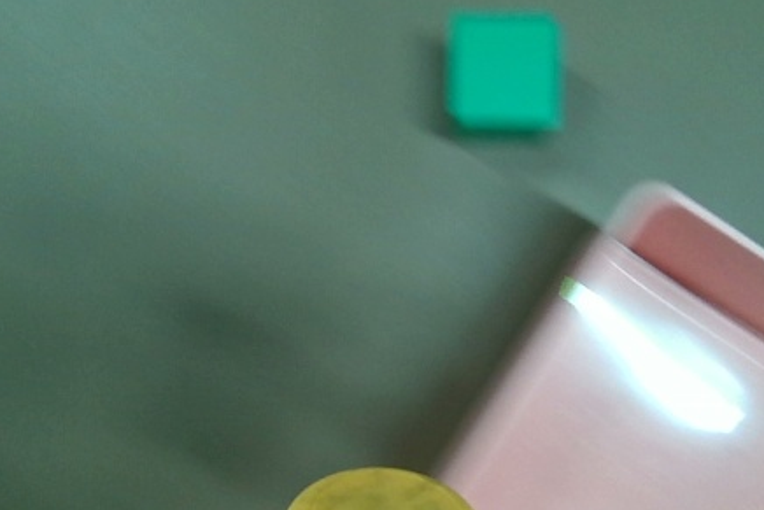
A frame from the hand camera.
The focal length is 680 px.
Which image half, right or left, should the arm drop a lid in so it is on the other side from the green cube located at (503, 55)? left
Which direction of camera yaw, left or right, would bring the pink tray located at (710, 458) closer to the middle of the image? right
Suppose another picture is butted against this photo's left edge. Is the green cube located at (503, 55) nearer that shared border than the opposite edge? no
